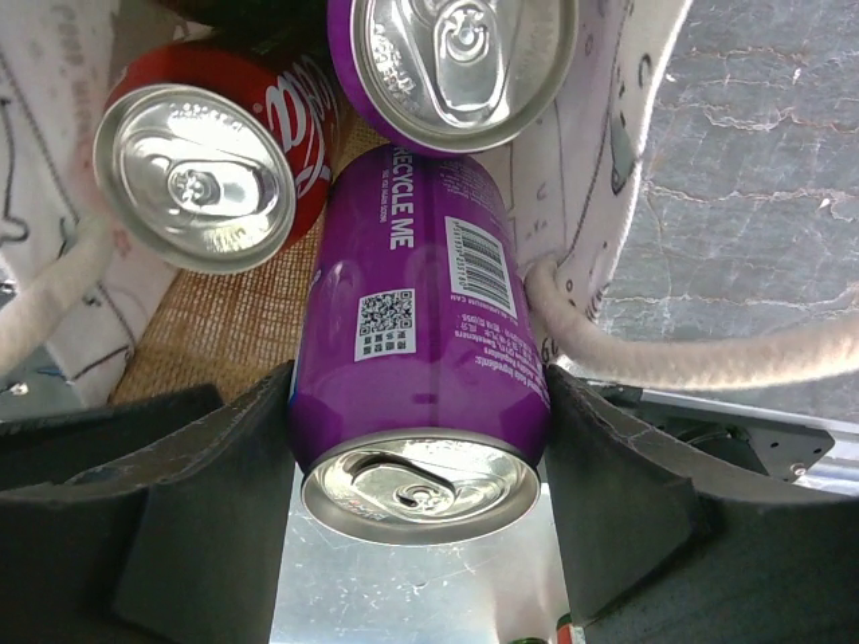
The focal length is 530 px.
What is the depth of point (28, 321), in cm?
11.3
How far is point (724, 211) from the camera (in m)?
0.285
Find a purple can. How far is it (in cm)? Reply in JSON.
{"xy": [419, 405], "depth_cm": 10.2}
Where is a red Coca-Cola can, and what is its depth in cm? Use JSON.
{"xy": [219, 137], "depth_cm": 13.0}
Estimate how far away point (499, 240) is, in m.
0.147
